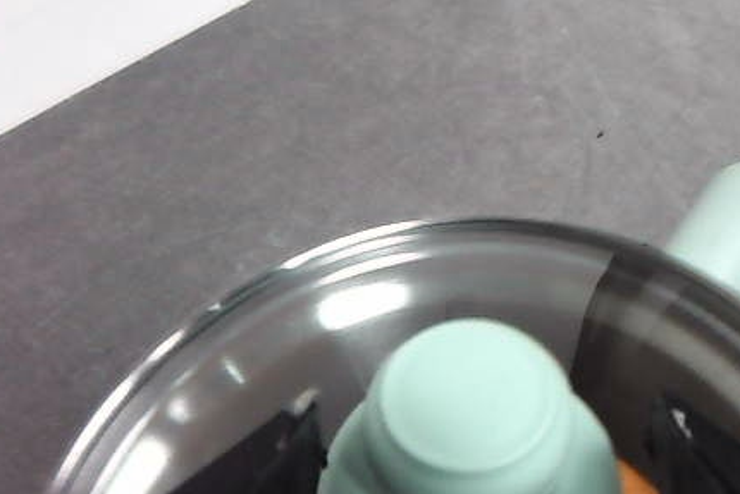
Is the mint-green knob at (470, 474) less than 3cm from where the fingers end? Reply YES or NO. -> YES
